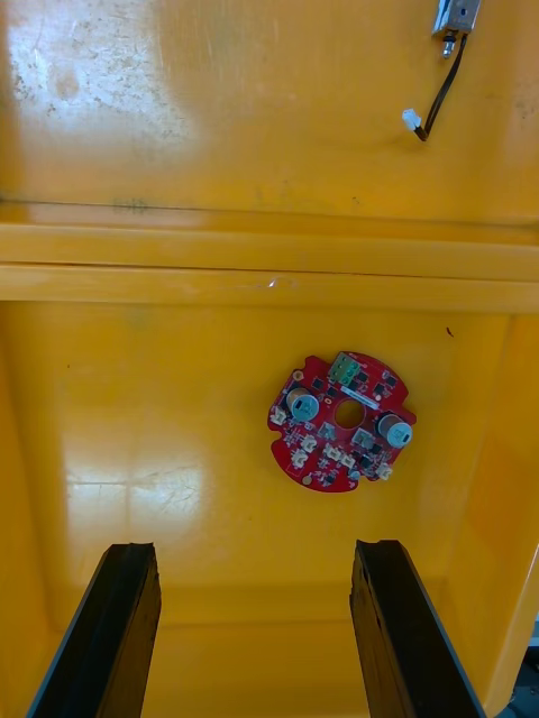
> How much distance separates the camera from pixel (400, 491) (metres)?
0.307 m or so.
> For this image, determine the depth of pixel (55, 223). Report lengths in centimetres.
That's 17.3 cm.
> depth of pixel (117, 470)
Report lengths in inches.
11.2 in from the camera.
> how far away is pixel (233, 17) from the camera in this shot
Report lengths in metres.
About 0.205 m from the camera.
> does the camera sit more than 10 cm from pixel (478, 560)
Yes.
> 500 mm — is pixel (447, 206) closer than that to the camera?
Yes.
